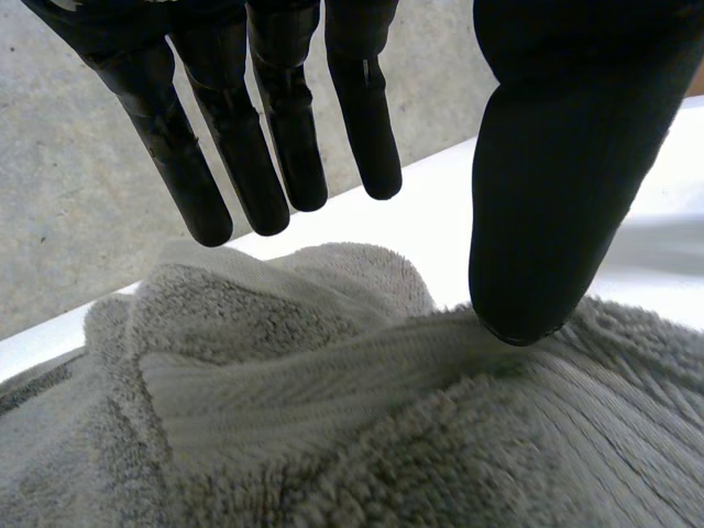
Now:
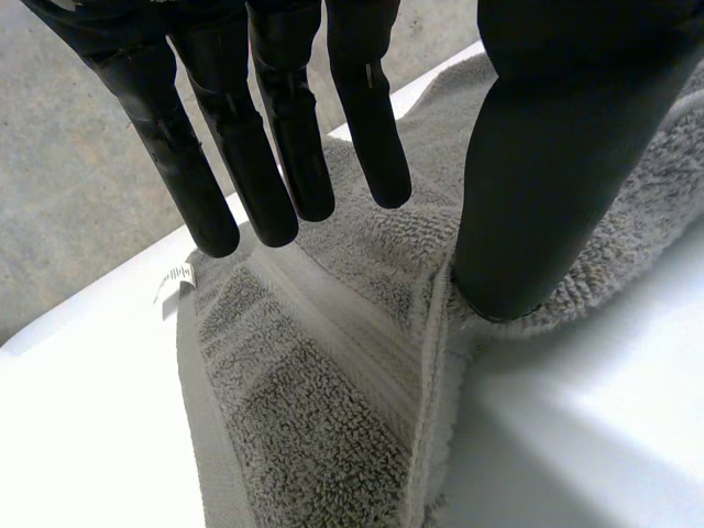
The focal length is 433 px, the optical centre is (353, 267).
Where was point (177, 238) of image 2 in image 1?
[15, 344]
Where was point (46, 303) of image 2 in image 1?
out of view
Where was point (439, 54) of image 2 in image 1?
[341, 184]
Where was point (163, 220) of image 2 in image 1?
[5, 321]
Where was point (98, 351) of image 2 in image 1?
out of view
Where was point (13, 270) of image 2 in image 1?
out of view
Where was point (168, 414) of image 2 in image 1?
out of view
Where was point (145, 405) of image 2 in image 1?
out of view
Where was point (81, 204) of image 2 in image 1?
out of view
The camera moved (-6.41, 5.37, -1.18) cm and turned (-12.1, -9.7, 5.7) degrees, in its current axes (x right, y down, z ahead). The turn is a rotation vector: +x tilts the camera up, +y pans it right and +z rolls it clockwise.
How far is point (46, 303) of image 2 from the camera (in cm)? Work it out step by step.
Same point in image 1: out of view, so can't triangulate
Depth ≈ 60.5 cm
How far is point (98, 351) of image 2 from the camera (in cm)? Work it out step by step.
Same point in image 1: out of view, so can't triangulate
Depth ≈ 39.6 cm
